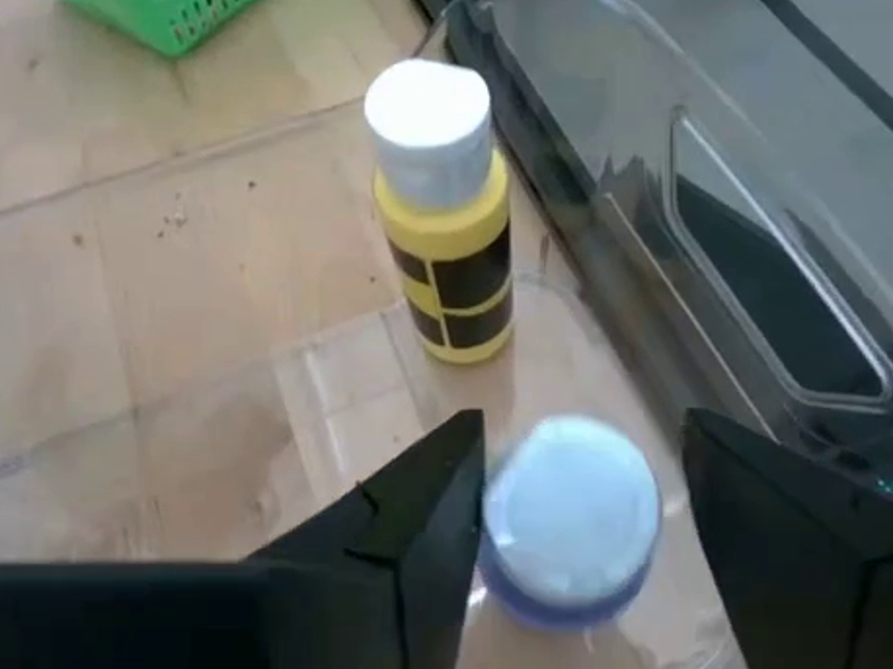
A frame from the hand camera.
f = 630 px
The gap from the gripper tips to the yellow bottle at (x=443, y=213) is around 0.065 meters.
